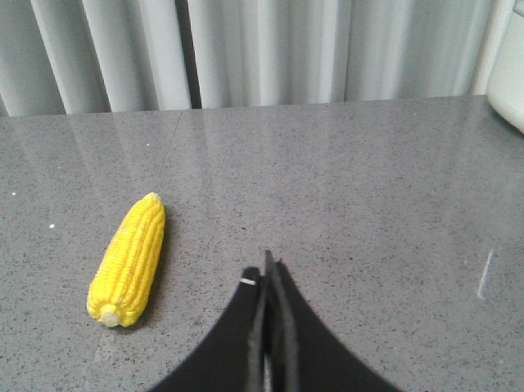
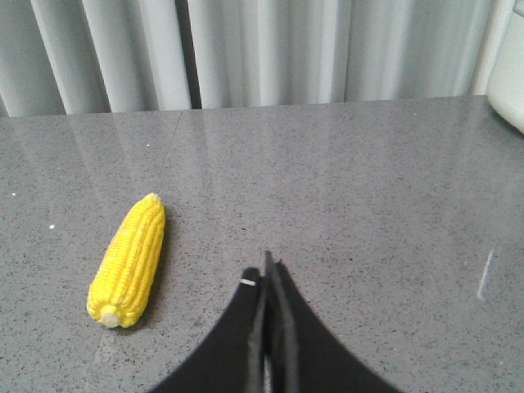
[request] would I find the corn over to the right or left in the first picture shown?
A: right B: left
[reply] B: left
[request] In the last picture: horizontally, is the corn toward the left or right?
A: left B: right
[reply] A: left
